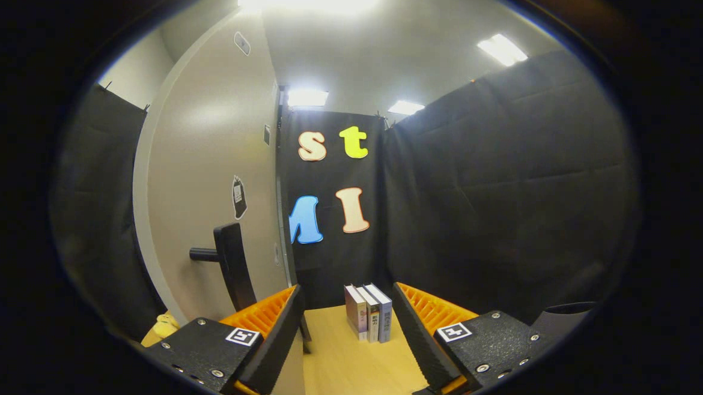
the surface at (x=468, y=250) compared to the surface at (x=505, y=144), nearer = The surface at (x=505, y=144).
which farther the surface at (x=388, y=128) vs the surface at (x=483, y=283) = The surface at (x=388, y=128).
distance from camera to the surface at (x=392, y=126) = 130.4cm.
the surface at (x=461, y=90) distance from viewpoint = 70.5cm.
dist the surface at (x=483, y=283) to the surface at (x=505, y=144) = 65.7cm.
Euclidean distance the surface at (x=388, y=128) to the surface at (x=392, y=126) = 9.9cm.
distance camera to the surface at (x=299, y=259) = 108.0cm.
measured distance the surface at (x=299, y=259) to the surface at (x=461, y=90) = 136.6cm.
